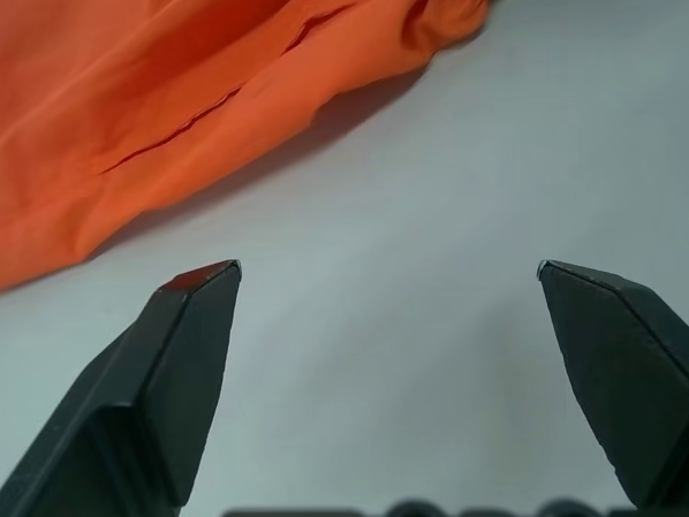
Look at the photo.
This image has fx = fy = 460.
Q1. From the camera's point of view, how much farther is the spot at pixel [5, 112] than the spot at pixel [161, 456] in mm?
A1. Taking the spot at pixel [161, 456] as the reference, the spot at pixel [5, 112] is farther away by 159 millimeters.

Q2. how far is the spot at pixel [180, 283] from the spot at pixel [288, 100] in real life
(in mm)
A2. Measured in 3D, the distance from the spot at pixel [288, 100] to the spot at pixel [180, 283] is 117 millimeters.

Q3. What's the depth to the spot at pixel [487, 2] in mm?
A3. The camera sees the spot at pixel [487, 2] at a depth of 204 millimeters.

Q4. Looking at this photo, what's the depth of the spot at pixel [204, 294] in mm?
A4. Looking through the camera, the spot at pixel [204, 294] is about 79 millimeters away.

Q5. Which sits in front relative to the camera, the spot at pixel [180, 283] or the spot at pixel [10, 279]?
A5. Comparing the spot at pixel [180, 283] with the spot at pixel [10, 279], the nearer to the camera is the spot at pixel [180, 283].

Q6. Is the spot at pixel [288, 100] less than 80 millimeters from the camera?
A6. no

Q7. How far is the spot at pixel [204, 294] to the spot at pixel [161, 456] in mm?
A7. The distance from the spot at pixel [204, 294] to the spot at pixel [161, 456] is 27 millimeters.

